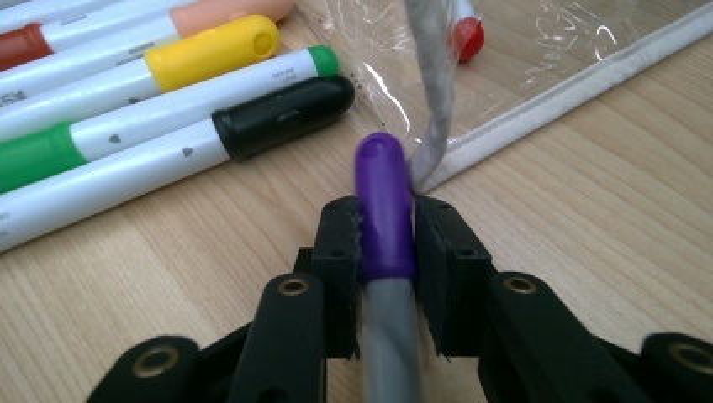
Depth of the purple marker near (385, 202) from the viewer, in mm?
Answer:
Around 91mm
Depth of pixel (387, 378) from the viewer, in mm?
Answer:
Around 74mm
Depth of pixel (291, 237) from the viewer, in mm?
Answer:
Around 115mm
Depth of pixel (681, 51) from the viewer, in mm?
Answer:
Around 148mm
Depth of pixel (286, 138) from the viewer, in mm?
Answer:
Around 122mm
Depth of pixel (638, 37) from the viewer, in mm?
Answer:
Around 150mm
